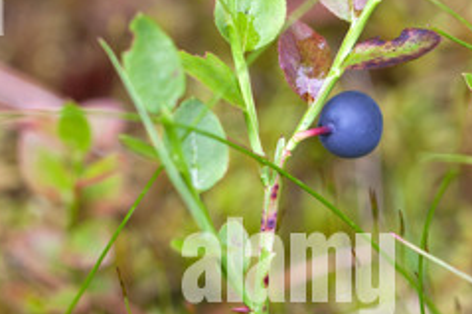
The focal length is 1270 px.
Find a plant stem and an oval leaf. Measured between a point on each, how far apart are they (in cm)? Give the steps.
Plant stem: at (261, 279), depth ≈ 15.3 cm
Oval leaf: at (155, 66), depth ≈ 14.9 cm
Difference in the image plane ≈ 2.8 cm
Depth difference = 15.3 − 14.9 = 0.4 cm
Distance = √(difference in the image plane² + depth difference²) = √(2.8² + 0.4²) = 2.8 cm
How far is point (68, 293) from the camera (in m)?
0.221
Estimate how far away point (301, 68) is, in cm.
16.0
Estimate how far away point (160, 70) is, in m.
0.149
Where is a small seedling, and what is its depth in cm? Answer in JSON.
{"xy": [210, 145], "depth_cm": 15.8}
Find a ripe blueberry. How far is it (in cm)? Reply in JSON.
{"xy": [352, 125], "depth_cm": 15.5}
